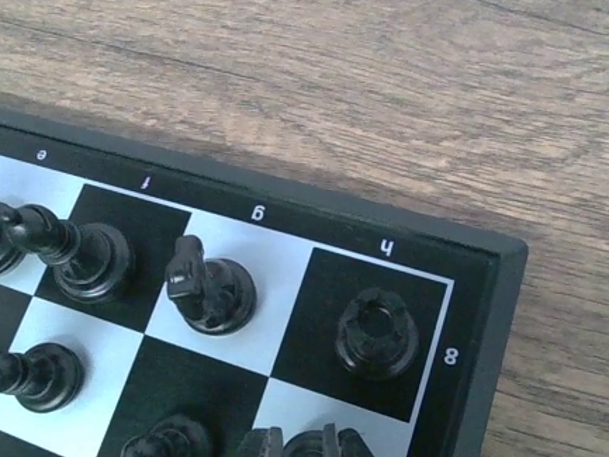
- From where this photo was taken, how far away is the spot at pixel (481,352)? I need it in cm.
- 11.7 centimetres
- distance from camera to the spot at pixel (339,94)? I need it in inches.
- 6.4 inches
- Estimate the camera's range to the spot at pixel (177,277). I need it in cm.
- 9.8 centimetres
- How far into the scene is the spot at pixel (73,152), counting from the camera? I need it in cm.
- 14.6 centimetres
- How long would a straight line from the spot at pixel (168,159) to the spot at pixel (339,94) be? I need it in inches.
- 2.1 inches
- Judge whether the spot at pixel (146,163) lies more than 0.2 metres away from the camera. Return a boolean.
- false
